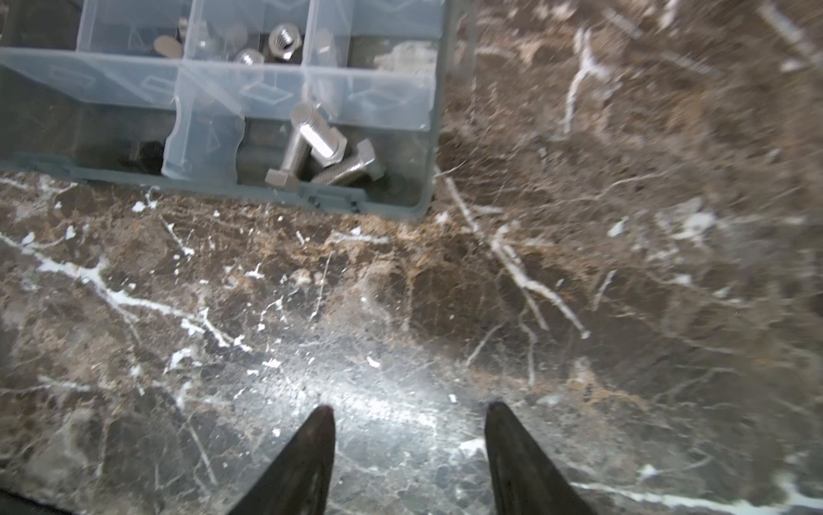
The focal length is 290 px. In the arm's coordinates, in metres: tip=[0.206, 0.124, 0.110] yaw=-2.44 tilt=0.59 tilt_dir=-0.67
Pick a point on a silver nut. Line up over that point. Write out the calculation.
Silver nut: at (284, 38)
Where the gripper would land: (427, 353)
Error right in the image ≈ -0.102 m
Error up in the image ≈ 0.212 m
Image right, in the arm's axes = (cos(yaw), sin(yaw)) = (cos(-2.44), sin(-2.44)) = (-0.764, -0.645)
Image up, in the arm's axes = (-sin(yaw), cos(yaw)) = (0.645, -0.764)
Move = error right * image right + error up * image up = -0.102 * (-0.764, -0.645) + 0.212 * (0.645, -0.764) = (0.215, -0.096) m
Goal = tip + move = (0.206, 0.124) + (0.215, -0.096) = (0.421, 0.028) m
Distance to move = sqrt(0.215^2 + (-0.096)^2) = 0.235 m
Lined up to begin with (within 0.02 m)? 0.235 >= 0.02, so no
